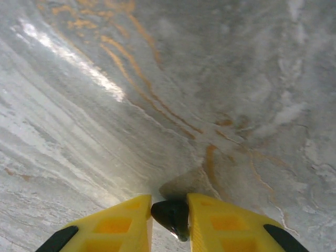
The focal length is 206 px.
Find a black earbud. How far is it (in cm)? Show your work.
Location: (170, 216)
Opposite edges: (156, 220), (188, 219)
Apparent span = √((188 − 156)² + (220 − 219)²) = 32 px
True span ≈ 1.4 cm
Depth = focal length × true span / apparent span = 206 × 1.4 / 32 = 9.0 cm
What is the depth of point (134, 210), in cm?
7.5
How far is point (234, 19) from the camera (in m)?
0.052
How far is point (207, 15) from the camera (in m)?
0.052
